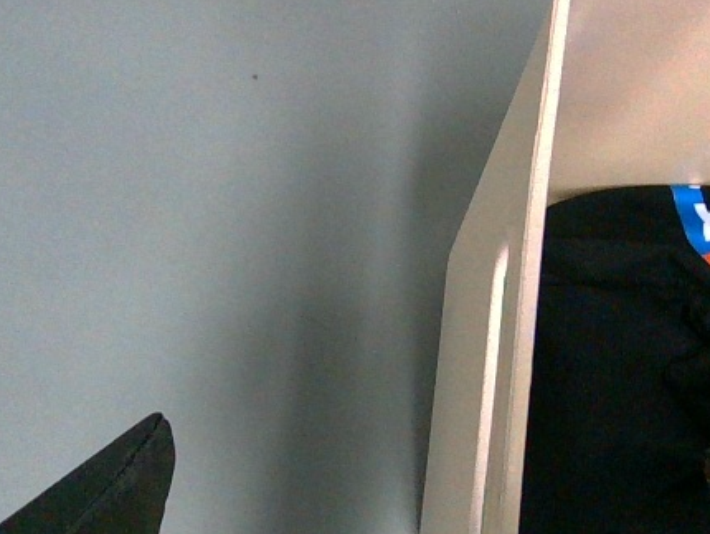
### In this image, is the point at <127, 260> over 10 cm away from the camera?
yes

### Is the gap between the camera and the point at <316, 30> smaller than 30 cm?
no

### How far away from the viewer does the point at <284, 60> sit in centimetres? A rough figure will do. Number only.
35

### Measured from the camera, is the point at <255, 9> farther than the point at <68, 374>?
yes

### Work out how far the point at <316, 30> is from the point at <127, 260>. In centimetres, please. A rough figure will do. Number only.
15

